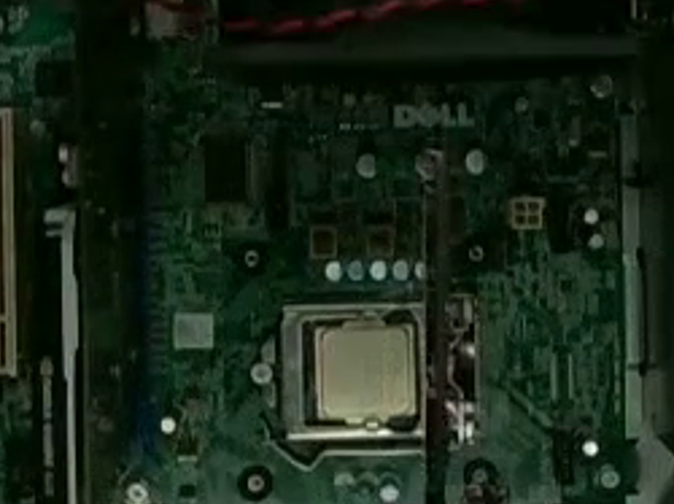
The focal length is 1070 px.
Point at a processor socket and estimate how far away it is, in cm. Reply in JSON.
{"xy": [351, 354], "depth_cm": 35.3}
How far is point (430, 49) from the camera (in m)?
0.215
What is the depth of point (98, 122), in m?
0.300
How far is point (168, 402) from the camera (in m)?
0.357
